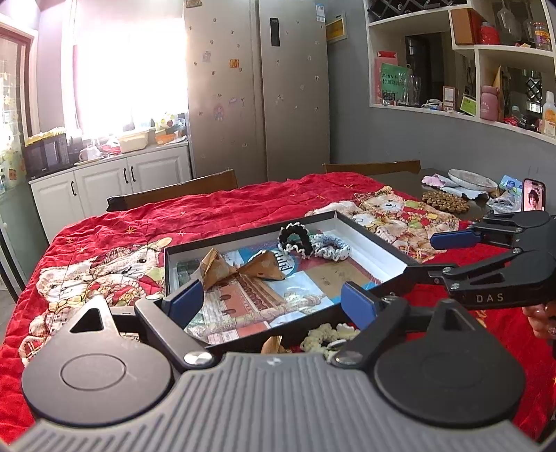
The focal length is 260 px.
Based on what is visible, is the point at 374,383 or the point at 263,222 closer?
the point at 374,383

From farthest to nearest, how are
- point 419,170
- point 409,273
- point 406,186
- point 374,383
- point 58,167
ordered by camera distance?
1. point 58,167
2. point 419,170
3. point 406,186
4. point 409,273
5. point 374,383

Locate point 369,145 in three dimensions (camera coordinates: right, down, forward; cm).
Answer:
(56.3, -44.7, 142.3)

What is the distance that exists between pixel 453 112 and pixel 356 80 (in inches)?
28.55

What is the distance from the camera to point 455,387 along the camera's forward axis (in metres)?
0.040

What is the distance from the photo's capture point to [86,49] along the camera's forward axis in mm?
1431

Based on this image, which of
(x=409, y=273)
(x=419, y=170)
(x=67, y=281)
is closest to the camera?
(x=409, y=273)

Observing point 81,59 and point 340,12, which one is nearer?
point 340,12

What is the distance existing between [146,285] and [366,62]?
61.65 inches

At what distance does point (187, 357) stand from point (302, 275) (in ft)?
1.040

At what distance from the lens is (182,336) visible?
0.071m

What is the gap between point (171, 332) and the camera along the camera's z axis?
0.072 meters

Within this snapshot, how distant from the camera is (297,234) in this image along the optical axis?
0.445 metres

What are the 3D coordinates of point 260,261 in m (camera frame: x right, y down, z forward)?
(-0.020, 0.055, 0.348)

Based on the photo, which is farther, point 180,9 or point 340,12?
point 180,9

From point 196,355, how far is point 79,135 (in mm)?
2275

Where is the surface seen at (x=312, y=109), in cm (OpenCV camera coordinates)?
(24.1, -72.8, 156.1)

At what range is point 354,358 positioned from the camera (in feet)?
0.198

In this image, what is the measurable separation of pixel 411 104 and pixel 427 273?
132.7cm

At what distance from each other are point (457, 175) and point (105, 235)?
1.132 m

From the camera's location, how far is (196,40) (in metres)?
1.147

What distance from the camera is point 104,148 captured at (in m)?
1.627

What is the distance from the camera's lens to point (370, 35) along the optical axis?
114.4 cm
